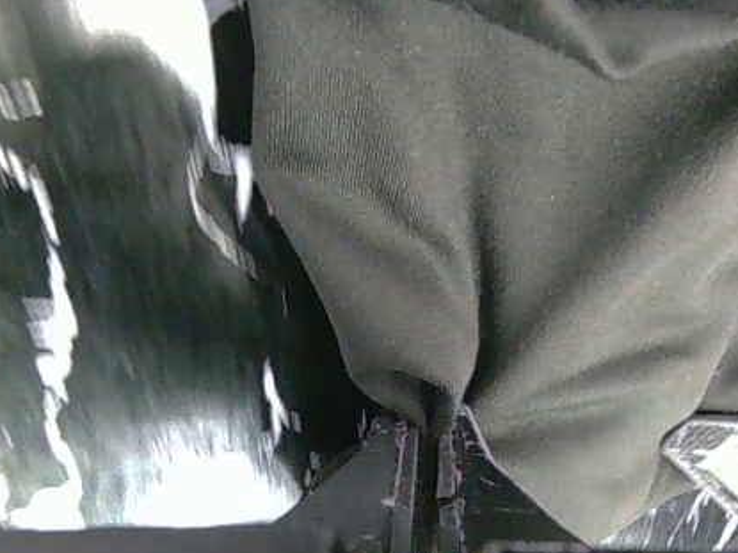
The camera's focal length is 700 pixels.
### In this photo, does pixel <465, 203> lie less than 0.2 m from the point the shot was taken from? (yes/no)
yes

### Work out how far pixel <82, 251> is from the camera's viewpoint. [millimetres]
It's roughly 108 mm from the lens.

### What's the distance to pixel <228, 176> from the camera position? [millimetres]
It's about 113 mm away.

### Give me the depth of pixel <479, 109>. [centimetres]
Depth: 12.6 cm.

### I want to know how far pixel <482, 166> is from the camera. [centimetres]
Depth: 13.2 cm.

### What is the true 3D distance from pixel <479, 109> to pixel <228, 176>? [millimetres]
roughly 46 mm

